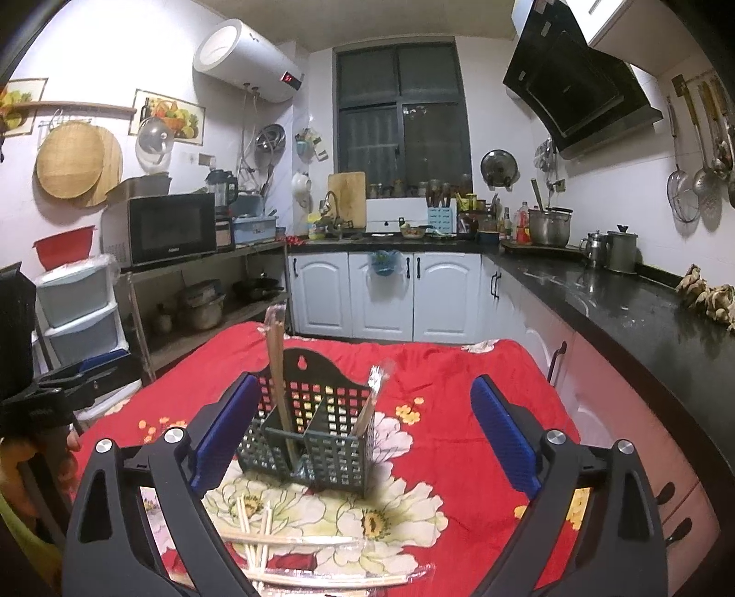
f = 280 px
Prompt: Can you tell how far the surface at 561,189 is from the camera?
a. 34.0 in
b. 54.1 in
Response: b

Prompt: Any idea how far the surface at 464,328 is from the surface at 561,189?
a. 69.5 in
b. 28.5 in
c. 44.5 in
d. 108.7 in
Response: c

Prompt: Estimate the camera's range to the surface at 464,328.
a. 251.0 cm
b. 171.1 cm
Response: b

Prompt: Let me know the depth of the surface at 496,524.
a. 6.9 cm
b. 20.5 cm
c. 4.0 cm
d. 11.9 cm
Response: b

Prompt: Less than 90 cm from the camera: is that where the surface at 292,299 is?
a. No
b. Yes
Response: a

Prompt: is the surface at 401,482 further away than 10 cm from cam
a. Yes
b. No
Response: a

